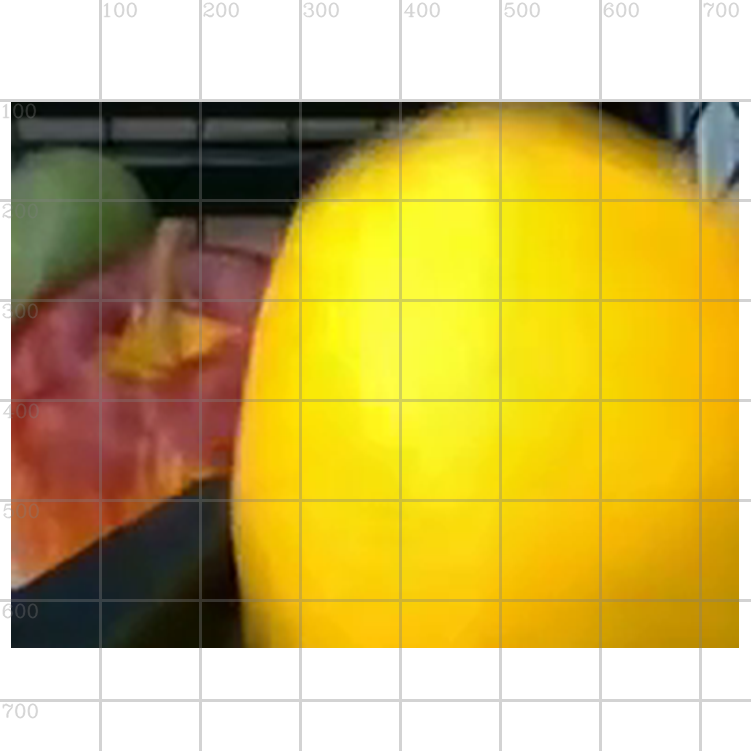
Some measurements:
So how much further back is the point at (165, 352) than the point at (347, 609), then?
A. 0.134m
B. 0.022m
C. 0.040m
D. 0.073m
A
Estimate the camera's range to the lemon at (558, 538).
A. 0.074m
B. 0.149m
A
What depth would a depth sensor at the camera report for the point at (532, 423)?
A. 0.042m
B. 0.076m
B
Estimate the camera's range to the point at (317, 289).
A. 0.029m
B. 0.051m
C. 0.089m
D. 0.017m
C
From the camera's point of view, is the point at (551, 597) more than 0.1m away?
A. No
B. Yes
A
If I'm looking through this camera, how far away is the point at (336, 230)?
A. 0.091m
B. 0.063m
A
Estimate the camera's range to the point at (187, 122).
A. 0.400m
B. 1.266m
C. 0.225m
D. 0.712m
A
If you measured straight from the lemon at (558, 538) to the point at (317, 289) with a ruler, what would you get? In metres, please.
0.027m
